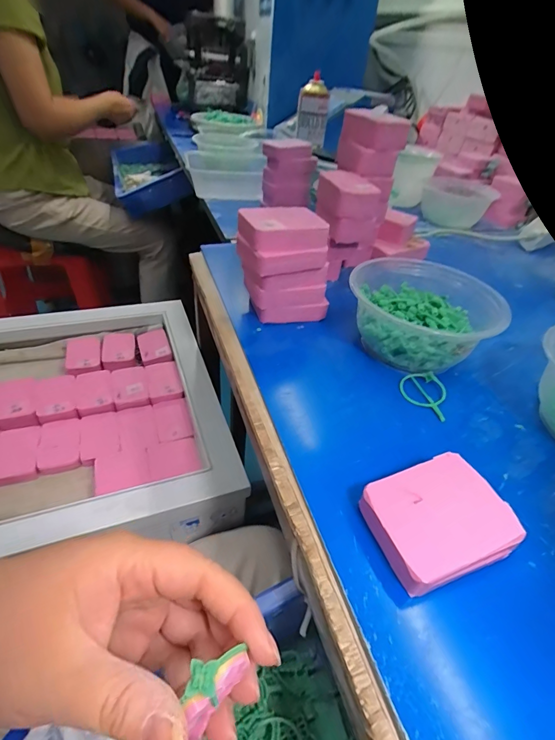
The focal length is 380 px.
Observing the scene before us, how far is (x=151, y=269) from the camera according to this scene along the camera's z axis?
126.0 cm

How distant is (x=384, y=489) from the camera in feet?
0.735

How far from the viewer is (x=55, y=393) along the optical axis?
1.662 ft

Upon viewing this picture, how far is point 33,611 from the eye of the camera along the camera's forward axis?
137mm

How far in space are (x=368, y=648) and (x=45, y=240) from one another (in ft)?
4.123

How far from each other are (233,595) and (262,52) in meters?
1.243

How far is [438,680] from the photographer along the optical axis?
0.173m

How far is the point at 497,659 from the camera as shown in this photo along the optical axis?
7.18 inches

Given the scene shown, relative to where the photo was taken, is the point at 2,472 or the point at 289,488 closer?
the point at 289,488

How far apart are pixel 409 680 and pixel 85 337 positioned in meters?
0.617

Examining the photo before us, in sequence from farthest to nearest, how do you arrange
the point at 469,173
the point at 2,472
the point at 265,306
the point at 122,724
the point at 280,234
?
the point at 469,173 → the point at 2,472 → the point at 265,306 → the point at 280,234 → the point at 122,724

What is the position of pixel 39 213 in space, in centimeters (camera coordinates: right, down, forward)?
(-63.0, -41.5, 101.6)

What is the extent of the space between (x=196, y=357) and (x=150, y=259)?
770 mm

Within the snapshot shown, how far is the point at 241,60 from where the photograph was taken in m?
1.066

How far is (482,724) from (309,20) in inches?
47.34

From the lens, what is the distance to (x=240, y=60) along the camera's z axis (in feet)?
3.485

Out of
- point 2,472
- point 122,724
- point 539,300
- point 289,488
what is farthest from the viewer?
point 539,300

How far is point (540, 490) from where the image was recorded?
25.8 centimetres

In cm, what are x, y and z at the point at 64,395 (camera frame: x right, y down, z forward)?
(-28.2, 3.3, 50.7)

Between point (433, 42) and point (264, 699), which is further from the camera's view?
point (433, 42)

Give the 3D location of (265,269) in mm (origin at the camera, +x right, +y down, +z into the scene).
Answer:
(-10, -87, 333)

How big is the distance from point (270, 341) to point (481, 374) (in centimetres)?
19.7

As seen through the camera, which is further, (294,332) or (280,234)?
(294,332)
